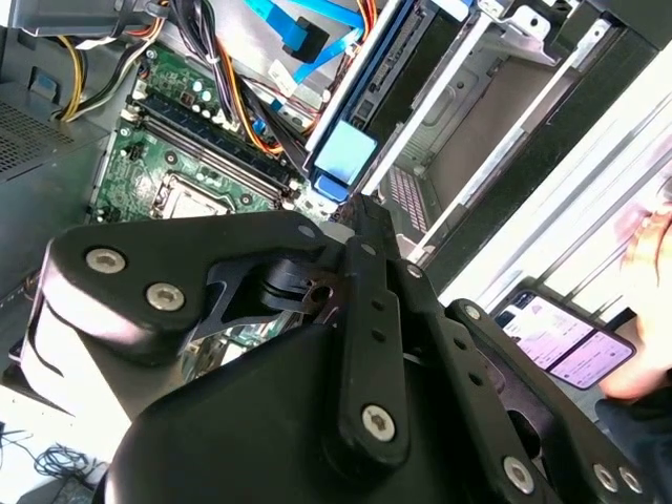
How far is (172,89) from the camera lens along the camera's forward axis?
0.340 meters

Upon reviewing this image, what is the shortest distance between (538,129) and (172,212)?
31.9 cm

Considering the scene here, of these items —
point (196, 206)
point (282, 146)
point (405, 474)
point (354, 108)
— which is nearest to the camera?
point (405, 474)

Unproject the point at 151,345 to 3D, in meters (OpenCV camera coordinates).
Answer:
(-0.031, 0.016, 0.069)

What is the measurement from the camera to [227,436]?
60 millimetres

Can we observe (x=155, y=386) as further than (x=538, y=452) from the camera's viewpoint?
No

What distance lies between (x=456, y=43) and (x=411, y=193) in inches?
5.00

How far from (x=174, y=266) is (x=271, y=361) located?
0.027m

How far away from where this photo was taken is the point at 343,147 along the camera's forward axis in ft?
0.684

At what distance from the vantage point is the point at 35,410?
0.310m

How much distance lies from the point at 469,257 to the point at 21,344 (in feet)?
1.093

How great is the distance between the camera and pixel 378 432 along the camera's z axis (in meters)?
0.065

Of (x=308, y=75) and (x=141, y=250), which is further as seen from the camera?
(x=308, y=75)

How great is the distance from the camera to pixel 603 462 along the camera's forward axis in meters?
0.086

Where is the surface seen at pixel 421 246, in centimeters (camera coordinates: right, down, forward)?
(4.7, -0.1, 22.4)

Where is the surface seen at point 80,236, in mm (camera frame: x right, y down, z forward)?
(-47, -2, 76)

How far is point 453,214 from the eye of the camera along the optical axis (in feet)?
0.698

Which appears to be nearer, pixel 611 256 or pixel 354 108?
pixel 354 108

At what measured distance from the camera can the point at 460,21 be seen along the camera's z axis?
0.597 feet

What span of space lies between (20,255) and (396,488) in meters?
0.376

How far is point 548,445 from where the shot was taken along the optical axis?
9.5 cm

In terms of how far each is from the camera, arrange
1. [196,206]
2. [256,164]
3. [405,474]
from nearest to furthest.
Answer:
[405,474], [256,164], [196,206]

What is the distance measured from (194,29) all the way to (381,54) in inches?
5.48
